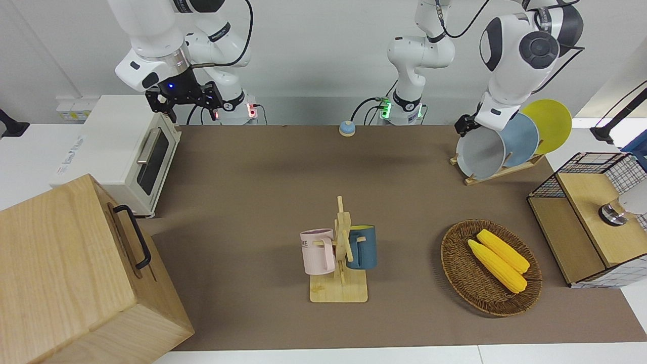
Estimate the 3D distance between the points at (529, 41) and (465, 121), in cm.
25.6
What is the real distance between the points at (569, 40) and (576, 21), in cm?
3.4
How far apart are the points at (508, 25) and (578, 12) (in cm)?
13.2
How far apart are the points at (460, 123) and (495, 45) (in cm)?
23.3
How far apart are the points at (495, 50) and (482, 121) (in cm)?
15.0
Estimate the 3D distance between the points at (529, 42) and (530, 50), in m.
0.016
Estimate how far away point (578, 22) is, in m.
0.608
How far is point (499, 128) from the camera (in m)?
0.701
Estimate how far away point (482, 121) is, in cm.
71.1
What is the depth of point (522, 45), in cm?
57.7
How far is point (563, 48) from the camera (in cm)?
63.3
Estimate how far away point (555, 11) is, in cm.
62.0
